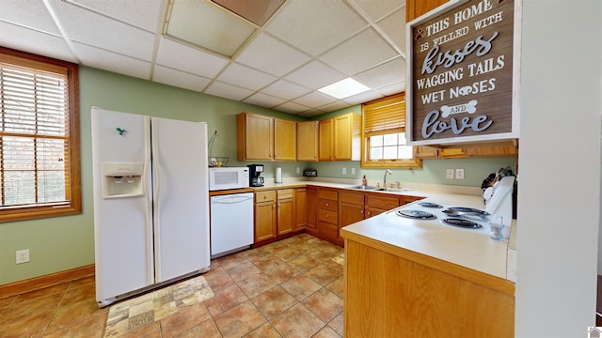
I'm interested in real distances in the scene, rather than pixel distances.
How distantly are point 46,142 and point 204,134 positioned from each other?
1564 millimetres

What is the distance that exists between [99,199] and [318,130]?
10.3ft

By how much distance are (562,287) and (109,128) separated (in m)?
2.69

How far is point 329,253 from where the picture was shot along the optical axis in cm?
278

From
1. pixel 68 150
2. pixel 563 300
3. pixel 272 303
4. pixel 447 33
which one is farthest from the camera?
pixel 68 150

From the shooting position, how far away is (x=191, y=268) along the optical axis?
2.18m

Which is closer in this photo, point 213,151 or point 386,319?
point 386,319

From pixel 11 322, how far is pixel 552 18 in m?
3.43

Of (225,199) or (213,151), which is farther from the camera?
(213,151)

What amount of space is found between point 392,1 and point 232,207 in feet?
8.85

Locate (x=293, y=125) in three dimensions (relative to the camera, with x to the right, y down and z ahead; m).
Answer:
(-0.15, -0.85, 3.84)

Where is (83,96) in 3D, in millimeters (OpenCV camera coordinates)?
(-2424, -812, 2209)

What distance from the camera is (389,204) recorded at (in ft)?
8.27

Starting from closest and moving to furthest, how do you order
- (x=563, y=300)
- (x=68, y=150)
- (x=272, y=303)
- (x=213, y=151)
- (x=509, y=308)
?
(x=563, y=300)
(x=509, y=308)
(x=272, y=303)
(x=68, y=150)
(x=213, y=151)

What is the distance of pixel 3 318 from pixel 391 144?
453cm

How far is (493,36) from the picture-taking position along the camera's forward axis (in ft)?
2.15

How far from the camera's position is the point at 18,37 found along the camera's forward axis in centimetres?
170

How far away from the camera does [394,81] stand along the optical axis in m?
2.57

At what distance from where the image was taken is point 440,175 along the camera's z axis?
267 cm

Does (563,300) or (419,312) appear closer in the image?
(563,300)

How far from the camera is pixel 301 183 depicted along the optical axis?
12.3 ft

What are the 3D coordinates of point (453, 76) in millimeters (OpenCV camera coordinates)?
(580, -352, 753)

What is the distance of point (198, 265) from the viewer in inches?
87.8
